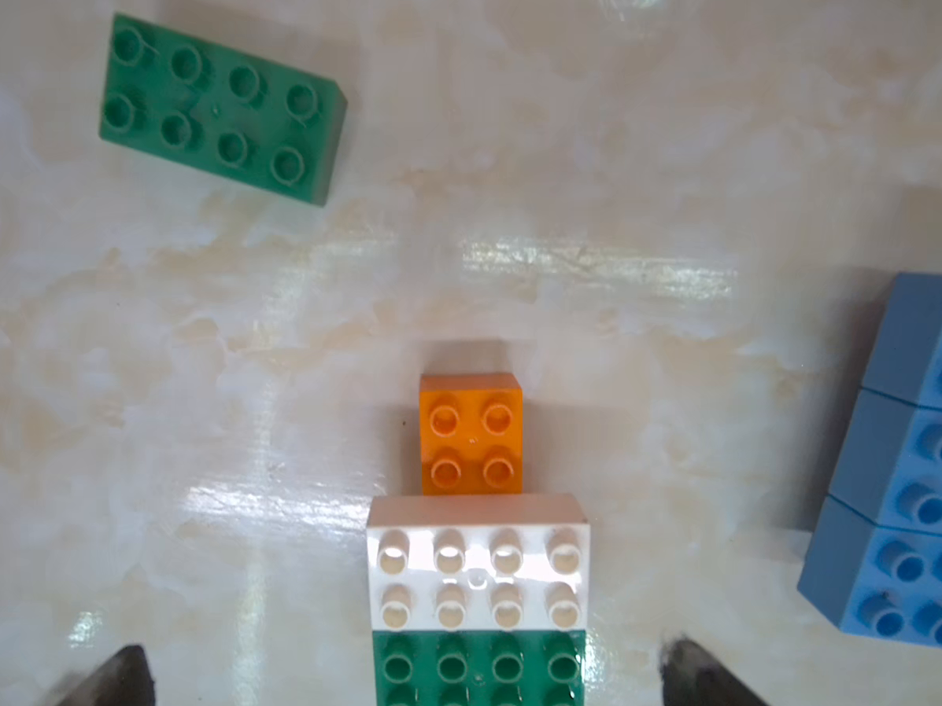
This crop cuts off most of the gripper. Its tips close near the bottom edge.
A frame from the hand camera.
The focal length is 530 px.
> What is the lateral distance, with direction, from the gripper tips to the green brick @ (201,105)?
[1] 0.056 m to the left [2] 0.056 m to the right
[1] 0.056 m to the left
> Along the approach vector, what's the offset from the TCP to the green brick @ (201,105)?
[1] 0.040 m [2] 0.099 m [3] 0.063 m
[2] 0.099 m
> How far does the arm still need to advance before the fingertips are even with the small orange lego brick @ (469,406)?
[1] 0.079 m [2] 0.111 m
[1] 0.079 m
> Is the arm lined up on the small orange lego brick @ (469,406), give or take 0.01 m?
[1] No [2] Yes
[1] No
